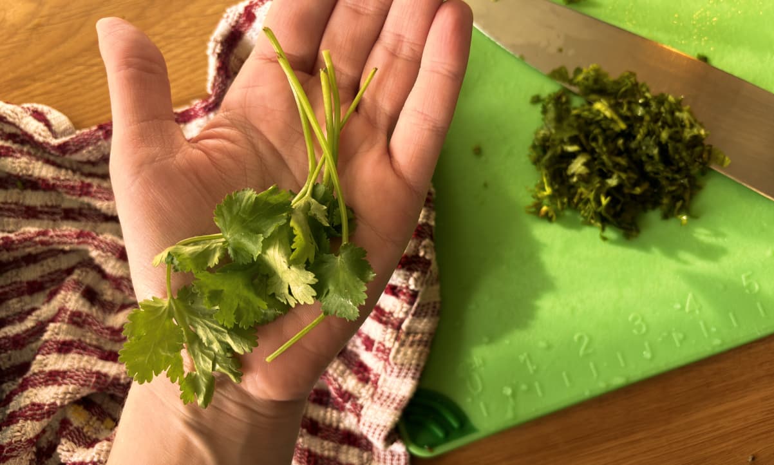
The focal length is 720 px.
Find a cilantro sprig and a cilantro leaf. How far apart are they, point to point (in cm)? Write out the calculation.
Cilantro sprig: at (255, 263), depth ≈ 24.3 cm
Cilantro leaf: at (209, 348), depth ≈ 24.4 cm
Gap across the image ≈ 3.3 cm
Depth gap = 24.4 - 24.3 = 0.1 cm
Total distance = √(gap across the image² + depth gap²) = √(3.3² + 0.1²) = 3.3 cm
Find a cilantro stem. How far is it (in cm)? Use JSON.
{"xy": [316, 125], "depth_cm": 26.0}
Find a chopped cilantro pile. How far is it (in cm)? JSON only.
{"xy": [617, 152], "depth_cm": 30.2}
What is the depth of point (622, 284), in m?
0.308
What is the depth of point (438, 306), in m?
0.306
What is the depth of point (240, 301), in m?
0.237
